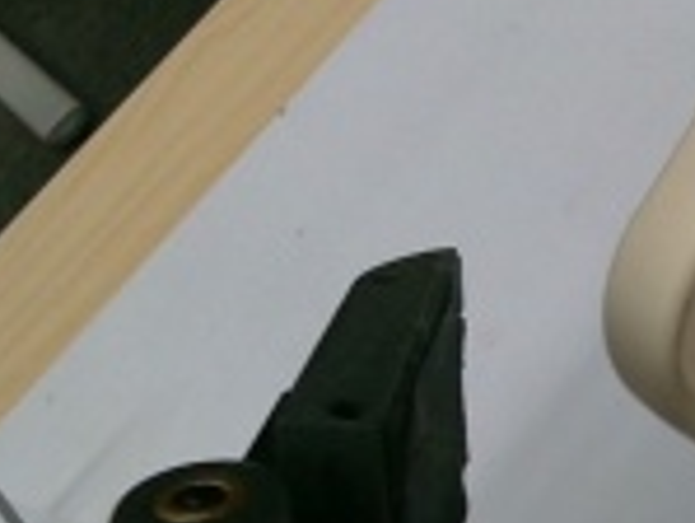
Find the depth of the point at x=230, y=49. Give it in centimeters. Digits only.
50
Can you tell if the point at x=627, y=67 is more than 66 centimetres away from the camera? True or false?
false
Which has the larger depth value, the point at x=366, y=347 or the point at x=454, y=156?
point at x=454, y=156
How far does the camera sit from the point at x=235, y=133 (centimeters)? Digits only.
47
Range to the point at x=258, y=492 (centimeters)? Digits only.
8
